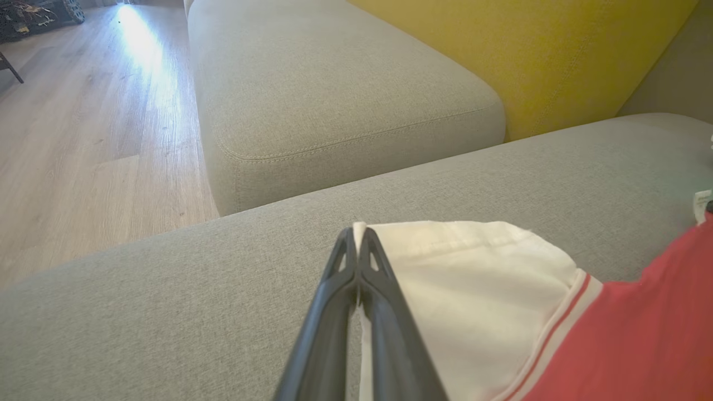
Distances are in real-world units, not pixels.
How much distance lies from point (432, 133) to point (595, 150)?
22.6 centimetres

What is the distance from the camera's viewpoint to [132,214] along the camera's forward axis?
73.5 cm

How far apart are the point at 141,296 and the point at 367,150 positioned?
1.088ft

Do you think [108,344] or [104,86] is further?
[104,86]

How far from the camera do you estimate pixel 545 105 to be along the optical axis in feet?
1.721

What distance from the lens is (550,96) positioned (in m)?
0.510

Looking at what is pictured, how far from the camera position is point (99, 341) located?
0.182 metres

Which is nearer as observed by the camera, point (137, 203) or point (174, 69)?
point (137, 203)

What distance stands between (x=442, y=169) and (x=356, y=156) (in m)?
0.146

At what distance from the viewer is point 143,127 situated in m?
1.009

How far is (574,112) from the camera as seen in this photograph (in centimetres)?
53.7

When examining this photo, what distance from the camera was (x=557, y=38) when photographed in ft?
1.487

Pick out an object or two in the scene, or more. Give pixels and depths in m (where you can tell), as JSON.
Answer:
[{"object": "yellow backrest", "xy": [529, 49], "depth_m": 0.499}, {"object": "white shoulder fabric", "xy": [478, 289]}]

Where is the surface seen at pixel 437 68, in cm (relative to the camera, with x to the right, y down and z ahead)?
(16.8, -30.0, 55.9)

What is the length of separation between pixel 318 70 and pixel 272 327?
1.525ft

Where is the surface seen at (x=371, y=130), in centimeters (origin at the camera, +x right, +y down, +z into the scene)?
(2.4, -13.0, 42.9)

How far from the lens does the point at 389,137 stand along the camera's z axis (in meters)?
0.437

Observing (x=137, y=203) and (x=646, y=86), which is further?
(x=137, y=203)
